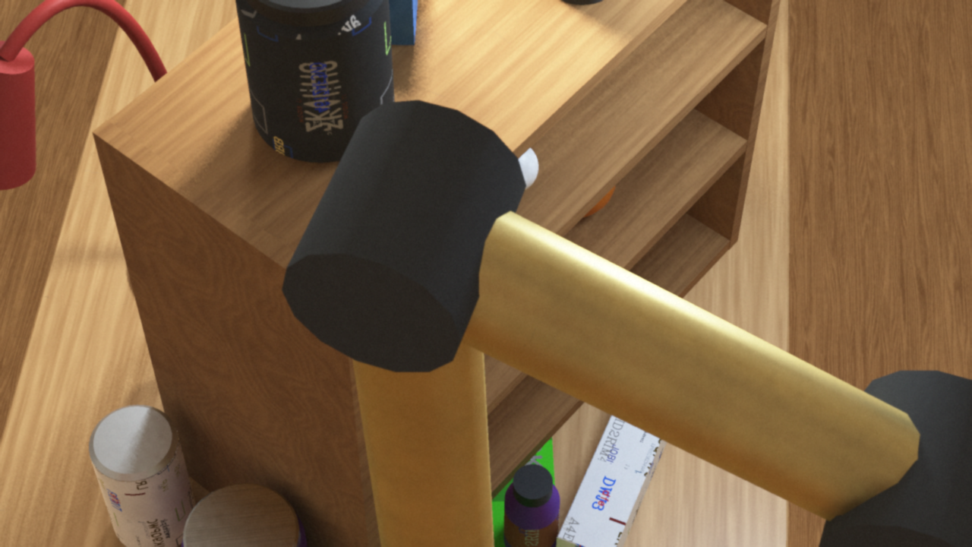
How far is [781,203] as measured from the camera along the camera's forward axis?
1.697m

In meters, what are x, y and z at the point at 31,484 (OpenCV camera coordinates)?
(-0.364, 0.169, 1.529)

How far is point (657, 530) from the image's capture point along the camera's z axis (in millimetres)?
1505

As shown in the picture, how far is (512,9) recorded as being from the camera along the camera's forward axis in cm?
126.1

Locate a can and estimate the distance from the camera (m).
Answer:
(142, 475), 1.396 m

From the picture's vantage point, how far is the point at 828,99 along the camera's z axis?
2.954 meters

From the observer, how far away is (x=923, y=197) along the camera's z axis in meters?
2.841

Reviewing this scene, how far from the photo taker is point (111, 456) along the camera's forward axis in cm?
140.3

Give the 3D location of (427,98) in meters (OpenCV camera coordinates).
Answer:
(-0.037, -0.112, 1.216)

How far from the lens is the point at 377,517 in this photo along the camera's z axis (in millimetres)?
1123

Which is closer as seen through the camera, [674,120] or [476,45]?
[476,45]

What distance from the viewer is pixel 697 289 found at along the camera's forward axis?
1.642 meters

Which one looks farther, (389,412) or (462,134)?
(389,412)

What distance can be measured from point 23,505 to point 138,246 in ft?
1.130

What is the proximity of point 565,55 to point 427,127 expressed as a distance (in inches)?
13.78

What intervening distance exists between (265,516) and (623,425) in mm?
312

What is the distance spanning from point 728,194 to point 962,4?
160.7 cm

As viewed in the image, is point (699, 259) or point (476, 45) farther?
point (699, 259)
